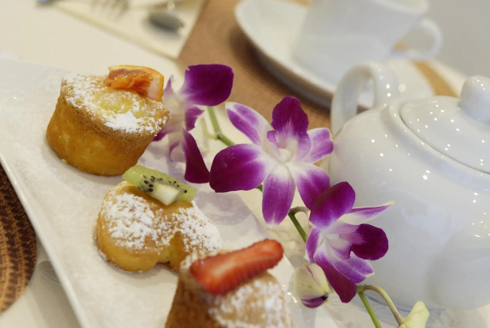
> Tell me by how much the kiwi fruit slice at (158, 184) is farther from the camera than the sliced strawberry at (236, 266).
Around 4.3 cm, I think.
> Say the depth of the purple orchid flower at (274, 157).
Depth: 28.5 cm.
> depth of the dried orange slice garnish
28.0 cm from the camera.
